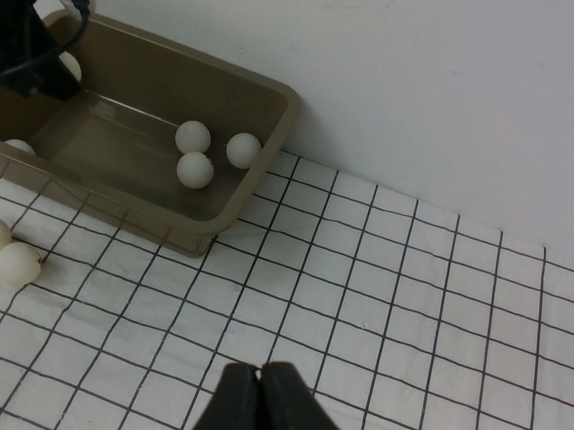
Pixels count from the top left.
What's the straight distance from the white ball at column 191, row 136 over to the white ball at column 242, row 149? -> Around 0.061 meters.
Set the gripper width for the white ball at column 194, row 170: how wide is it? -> Roughly 0.039 meters.
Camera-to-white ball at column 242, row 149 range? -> About 0.673 meters from the camera.
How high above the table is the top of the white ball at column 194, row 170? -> It reaches 0.045 meters.
